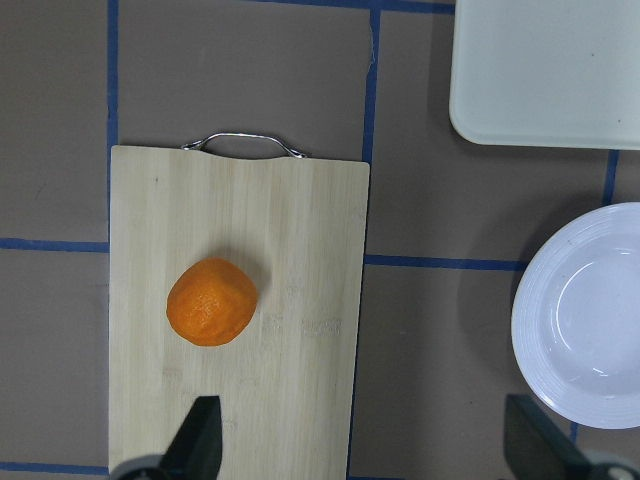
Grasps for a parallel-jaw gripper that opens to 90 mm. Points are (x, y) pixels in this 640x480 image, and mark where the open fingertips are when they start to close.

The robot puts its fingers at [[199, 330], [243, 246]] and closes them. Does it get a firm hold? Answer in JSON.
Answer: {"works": false, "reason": "finger_hits_object"}

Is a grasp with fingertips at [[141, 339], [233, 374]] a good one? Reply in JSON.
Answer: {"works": false, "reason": "misses"}

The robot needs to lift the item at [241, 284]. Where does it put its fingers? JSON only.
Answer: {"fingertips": [[173, 271], [252, 333]]}

